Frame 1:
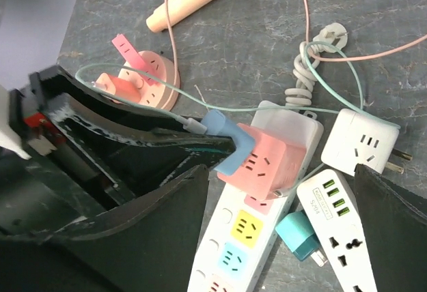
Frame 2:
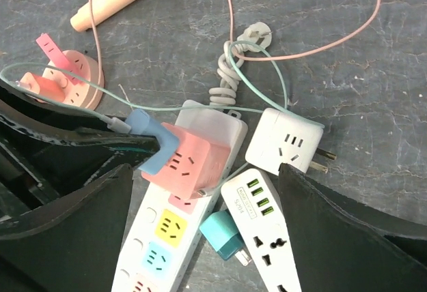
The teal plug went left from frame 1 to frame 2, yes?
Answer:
Yes.
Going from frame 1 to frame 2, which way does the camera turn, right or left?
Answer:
Right.
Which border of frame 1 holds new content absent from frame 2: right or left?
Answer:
Left.
